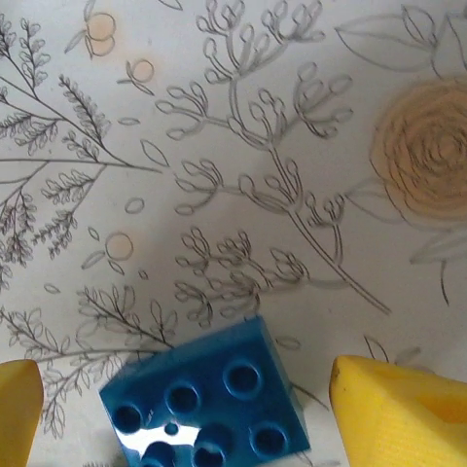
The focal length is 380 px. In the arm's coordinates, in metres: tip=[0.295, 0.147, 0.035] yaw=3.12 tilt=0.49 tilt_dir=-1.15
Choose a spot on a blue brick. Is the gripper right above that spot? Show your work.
Blue brick: pixel (203, 404)
Spot straight below the gripper: (188, 374)
Gap right in the picture ≈ 0.004 m
Gap up in the picture ≈ -0.007 m
Picture right, in the arm's axes = (cos(yaw), sin(yaw)) = (cos(3.12), sin(3.12)) = (-1.000, 0.022)
Picture up, in the arm's axes = (-sin(yaw), cos(yaw)) = (-0.022, -1.000)
Move = gap right × picture right + gap up × picture up = 0.004 × (-1.000, 0.022) + (-0.007) × (-0.022, -1.000) = (-0.004, 0.007) m
Target = tip + move = (0.295, 0.147) + (-0.004, 0.007) = (0.291, 0.154) m
Distance to move = √((-0.004)² + 0.007²) = 0.008 m
Lined up (within 0.02 m)? 0.008 < 0.02, so yes
